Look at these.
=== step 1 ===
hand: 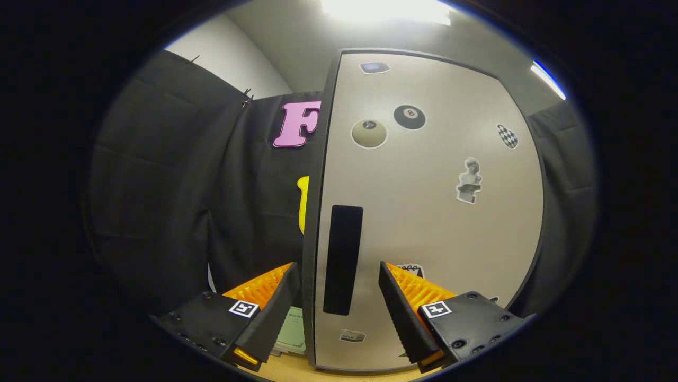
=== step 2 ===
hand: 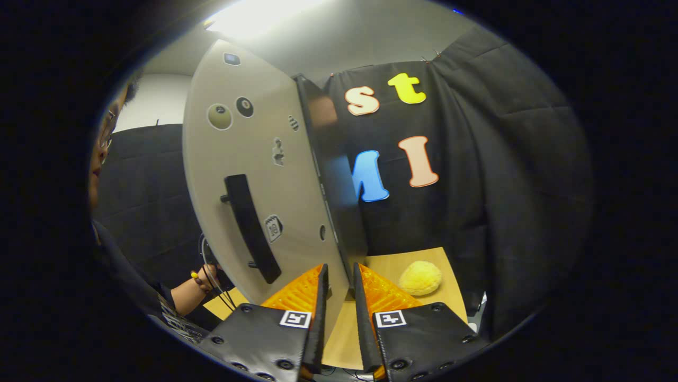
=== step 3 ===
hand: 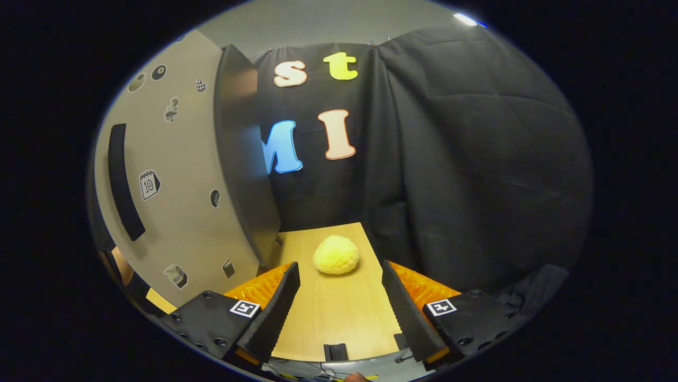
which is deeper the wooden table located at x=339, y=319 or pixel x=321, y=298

Pixel x=321, y=298.

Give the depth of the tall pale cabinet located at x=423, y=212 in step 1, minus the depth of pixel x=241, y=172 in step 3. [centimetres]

-28 centimetres.

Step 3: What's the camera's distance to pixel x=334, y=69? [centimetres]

Around 80 centimetres.

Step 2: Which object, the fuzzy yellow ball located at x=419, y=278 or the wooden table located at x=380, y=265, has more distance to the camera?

The wooden table.

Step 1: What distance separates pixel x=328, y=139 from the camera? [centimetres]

Around 19 centimetres.

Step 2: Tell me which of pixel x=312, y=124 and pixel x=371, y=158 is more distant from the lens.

Pixel x=371, y=158.

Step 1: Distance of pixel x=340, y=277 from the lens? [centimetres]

Around 16 centimetres.

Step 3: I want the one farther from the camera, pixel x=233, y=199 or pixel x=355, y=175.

Pixel x=355, y=175.

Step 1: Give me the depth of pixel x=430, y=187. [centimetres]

Around 16 centimetres.

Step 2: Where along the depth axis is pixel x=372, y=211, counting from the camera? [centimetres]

Around 95 centimetres.

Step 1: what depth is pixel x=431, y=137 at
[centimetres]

Around 17 centimetres.

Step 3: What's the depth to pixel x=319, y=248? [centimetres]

Around 54 centimetres.

